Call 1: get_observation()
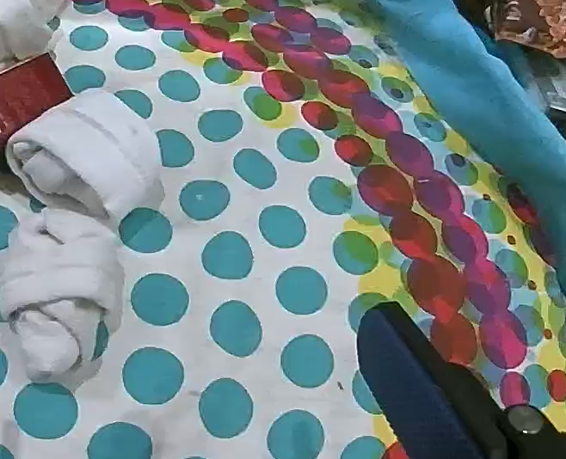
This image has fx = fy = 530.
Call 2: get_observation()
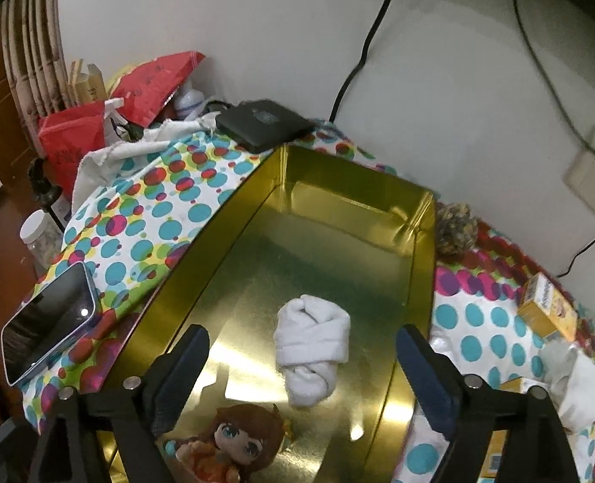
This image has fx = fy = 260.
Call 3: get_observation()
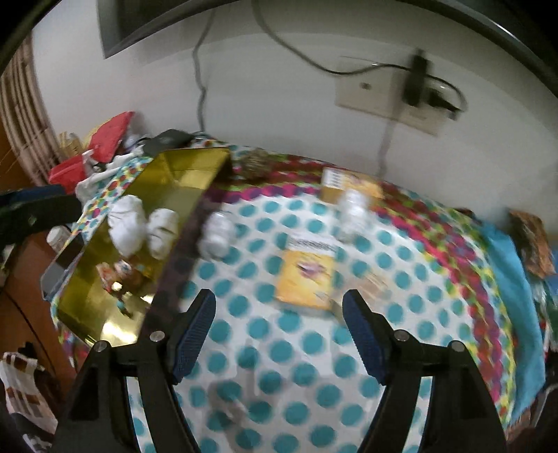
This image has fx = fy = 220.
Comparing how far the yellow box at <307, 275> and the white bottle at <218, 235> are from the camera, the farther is the white bottle.
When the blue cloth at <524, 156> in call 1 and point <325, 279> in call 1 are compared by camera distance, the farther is the blue cloth at <524, 156> in call 1.
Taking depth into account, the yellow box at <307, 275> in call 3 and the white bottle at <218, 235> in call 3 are 4.4 in apart.
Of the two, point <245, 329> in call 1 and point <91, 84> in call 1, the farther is point <91, 84> in call 1.
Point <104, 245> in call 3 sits 9.5 in from the camera.
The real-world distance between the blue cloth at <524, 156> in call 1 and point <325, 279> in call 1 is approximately 6.1 in.
